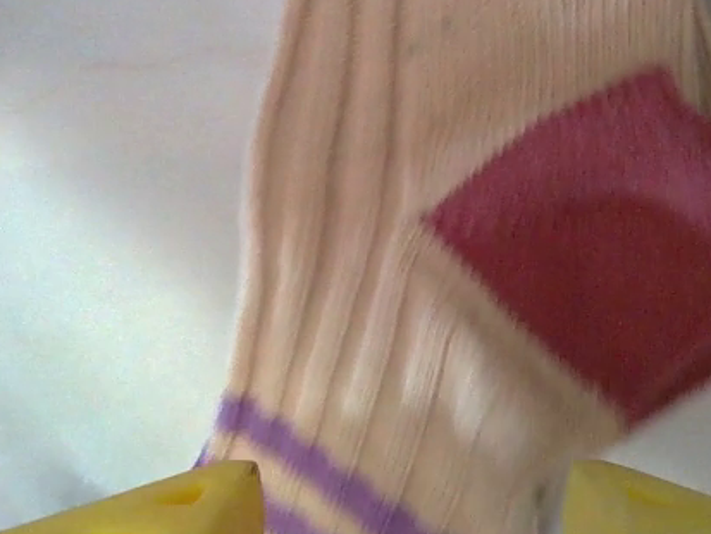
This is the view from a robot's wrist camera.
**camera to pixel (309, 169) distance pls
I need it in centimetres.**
14.8

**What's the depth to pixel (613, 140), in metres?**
0.102

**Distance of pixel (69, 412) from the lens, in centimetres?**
23.8

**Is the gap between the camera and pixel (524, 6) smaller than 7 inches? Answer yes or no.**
yes

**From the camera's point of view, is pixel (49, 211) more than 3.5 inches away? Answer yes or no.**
yes

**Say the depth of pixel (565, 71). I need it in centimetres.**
10.7

